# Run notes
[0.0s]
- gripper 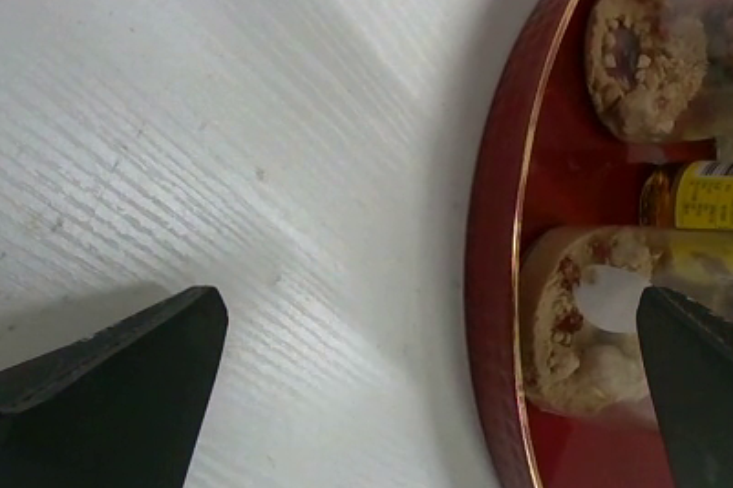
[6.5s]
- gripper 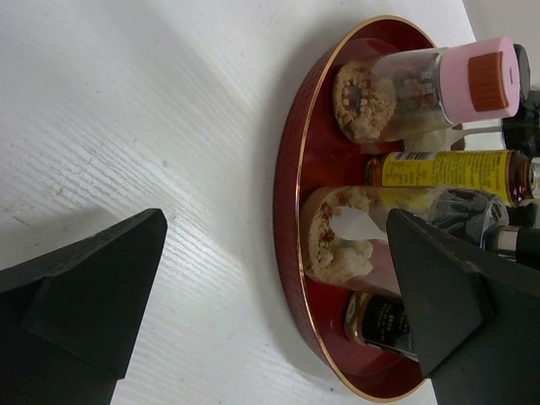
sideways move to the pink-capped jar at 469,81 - 10.7 cm right
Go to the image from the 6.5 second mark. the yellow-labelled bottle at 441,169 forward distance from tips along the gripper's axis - 8.4 cm
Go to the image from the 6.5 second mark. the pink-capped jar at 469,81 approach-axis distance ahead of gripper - 9.3 cm
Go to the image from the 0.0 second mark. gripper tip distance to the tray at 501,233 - 5.9 cm
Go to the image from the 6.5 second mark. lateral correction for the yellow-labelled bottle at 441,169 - 10.9 cm right
